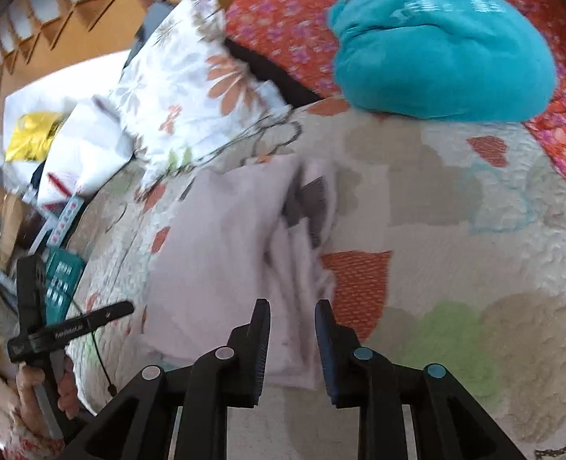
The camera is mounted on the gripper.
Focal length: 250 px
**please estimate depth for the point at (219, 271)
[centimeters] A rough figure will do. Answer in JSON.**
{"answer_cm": 22}

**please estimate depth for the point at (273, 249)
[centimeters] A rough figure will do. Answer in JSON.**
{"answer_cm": 22}

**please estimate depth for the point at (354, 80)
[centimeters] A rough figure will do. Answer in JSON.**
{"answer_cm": 30}

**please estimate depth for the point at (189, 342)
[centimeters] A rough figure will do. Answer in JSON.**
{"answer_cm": 20}

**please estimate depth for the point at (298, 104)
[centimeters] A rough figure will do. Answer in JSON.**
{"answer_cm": 49}

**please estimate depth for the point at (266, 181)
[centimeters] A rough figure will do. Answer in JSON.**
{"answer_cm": 27}

